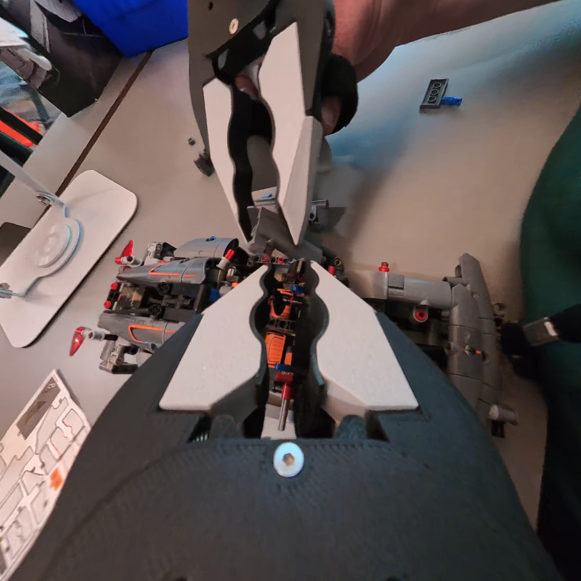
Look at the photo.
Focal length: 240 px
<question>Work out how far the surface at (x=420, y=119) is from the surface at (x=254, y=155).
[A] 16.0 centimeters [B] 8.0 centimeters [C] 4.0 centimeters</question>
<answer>[A]</answer>
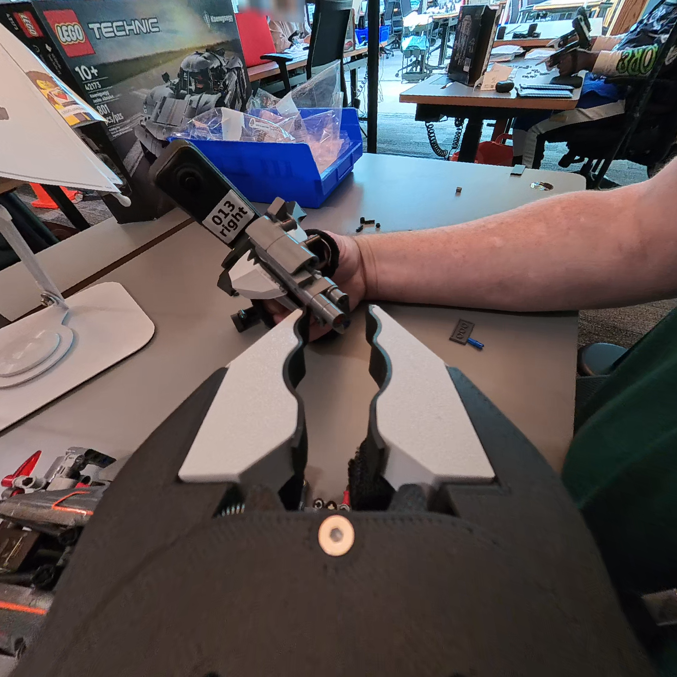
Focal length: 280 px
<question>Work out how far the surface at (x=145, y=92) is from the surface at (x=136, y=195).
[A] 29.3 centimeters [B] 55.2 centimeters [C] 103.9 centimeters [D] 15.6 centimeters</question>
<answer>[D]</answer>
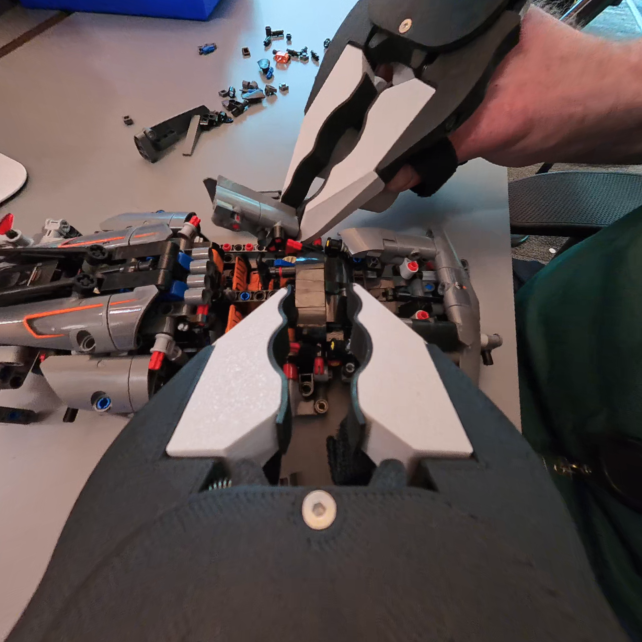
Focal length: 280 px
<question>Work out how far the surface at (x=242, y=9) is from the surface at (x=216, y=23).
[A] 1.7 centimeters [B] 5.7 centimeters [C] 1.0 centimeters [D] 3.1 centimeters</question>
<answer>[B]</answer>
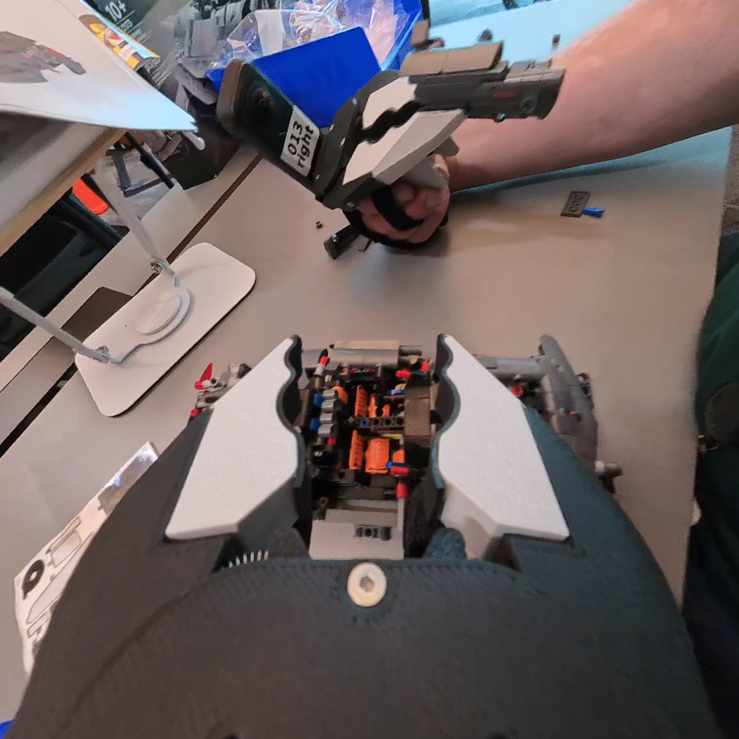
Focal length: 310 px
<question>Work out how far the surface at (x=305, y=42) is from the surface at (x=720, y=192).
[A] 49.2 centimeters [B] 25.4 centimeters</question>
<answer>[A]</answer>
